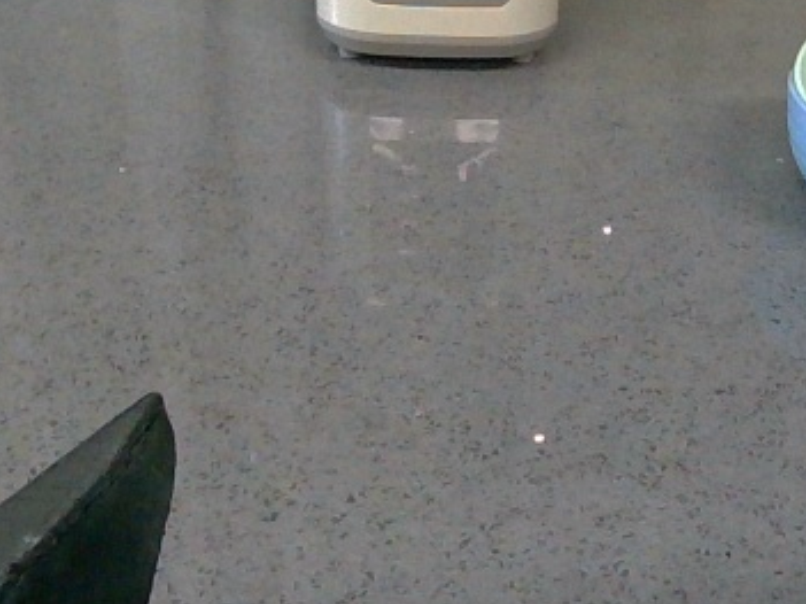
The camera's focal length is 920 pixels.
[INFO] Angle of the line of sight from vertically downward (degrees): 54 degrees
